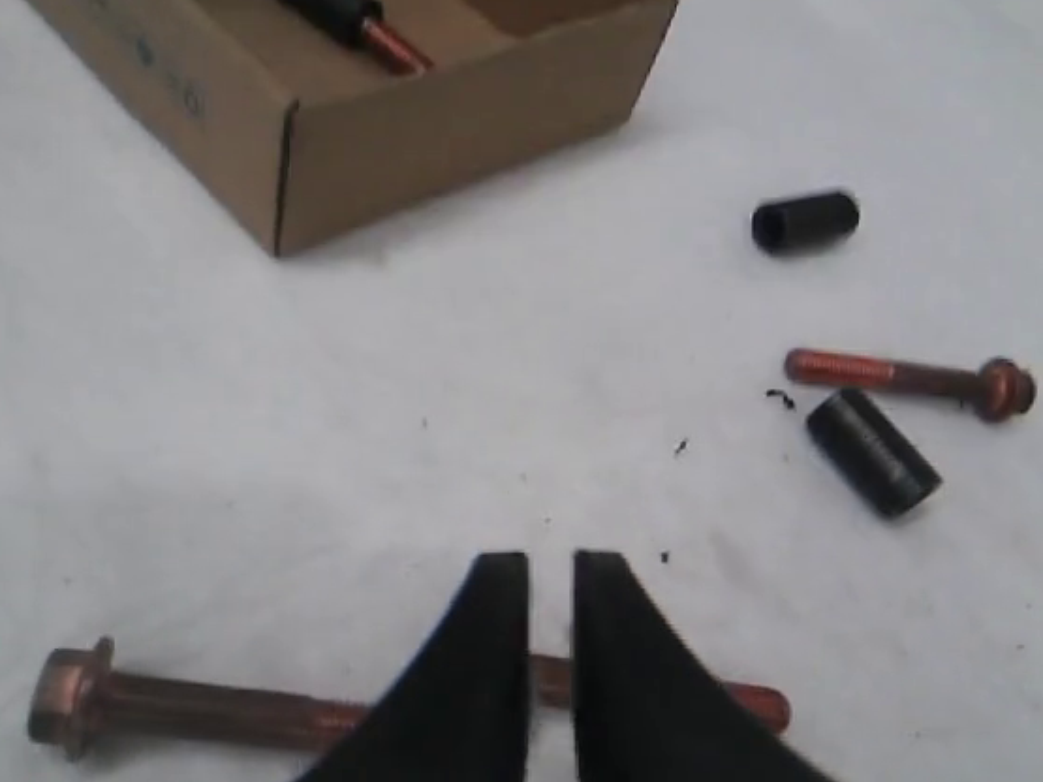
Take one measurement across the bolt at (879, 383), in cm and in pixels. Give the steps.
Real span ≈ 7.2 cm
Endpoints: (794, 380), (1037, 391)
Span in pixels = sqrt((1037 - 794)^2 + (391 - 380)^2) = 243 px
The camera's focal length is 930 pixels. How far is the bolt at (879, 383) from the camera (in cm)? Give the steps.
Distance from the camera = focal length * real span / span in pixels = 930 * 7.2 / 243 = 27.6 cm
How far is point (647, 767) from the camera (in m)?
0.071
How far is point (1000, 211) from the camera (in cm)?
36.3
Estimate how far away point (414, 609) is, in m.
0.191
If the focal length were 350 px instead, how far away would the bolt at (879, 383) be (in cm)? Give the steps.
Distance from the camera = focal length * real span / span in pixels = 350 * 7.2 / 243 = 10.4 cm
